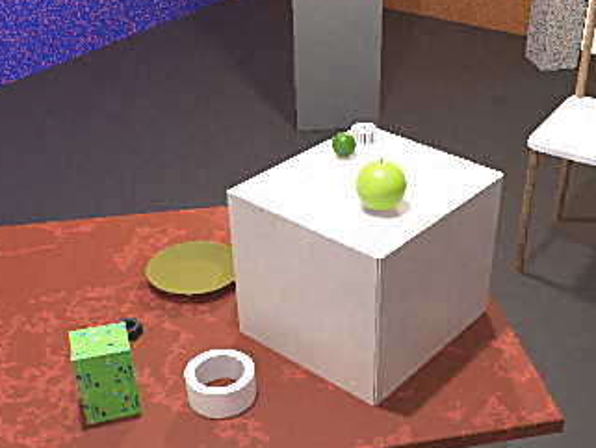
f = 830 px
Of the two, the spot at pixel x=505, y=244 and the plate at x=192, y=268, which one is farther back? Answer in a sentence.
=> Comparing how far the spot at pixel x=505, y=244 and the plate at x=192, y=268 are from the camera, the farther is the spot at pixel x=505, y=244.
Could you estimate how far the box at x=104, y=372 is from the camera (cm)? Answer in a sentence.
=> The box at x=104, y=372 lies at roughly 120 cm from the camera.
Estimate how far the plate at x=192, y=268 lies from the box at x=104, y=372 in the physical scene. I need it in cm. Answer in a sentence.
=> The distance of the box at x=104, y=372 from the plate at x=192, y=268 is about 41 cm.
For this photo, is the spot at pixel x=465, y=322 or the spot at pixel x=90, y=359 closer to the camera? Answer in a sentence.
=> Between the spot at pixel x=90, y=359 and the spot at pixel x=465, y=322, the nearer to the camera turns out to be the spot at pixel x=90, y=359.
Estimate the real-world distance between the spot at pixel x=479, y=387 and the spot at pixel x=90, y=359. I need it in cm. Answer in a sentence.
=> The segment joining the spot at pixel x=479, y=387 and the spot at pixel x=90, y=359 has a length of 59 cm.
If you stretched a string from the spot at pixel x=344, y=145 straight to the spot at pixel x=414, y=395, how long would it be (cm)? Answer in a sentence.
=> Between the spot at pixel x=344, y=145 and the spot at pixel x=414, y=395, the distance is 41 cm.
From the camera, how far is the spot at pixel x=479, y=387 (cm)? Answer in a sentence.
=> Measured from the camera, the spot at pixel x=479, y=387 is 127 cm away.
